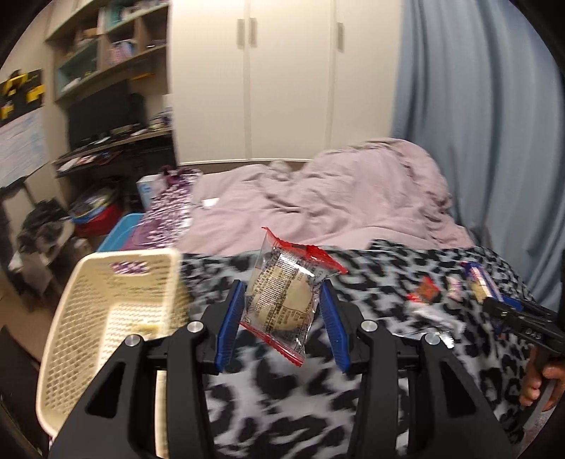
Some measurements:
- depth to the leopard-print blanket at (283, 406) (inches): 6.4
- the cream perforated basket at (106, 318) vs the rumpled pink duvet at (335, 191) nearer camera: cream perforated basket
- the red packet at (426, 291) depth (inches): 10.4
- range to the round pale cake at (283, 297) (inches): 4.3
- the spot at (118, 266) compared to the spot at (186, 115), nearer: spot at (118, 266)
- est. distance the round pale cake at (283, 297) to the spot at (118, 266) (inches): 11.6
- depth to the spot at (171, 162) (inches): 47.0
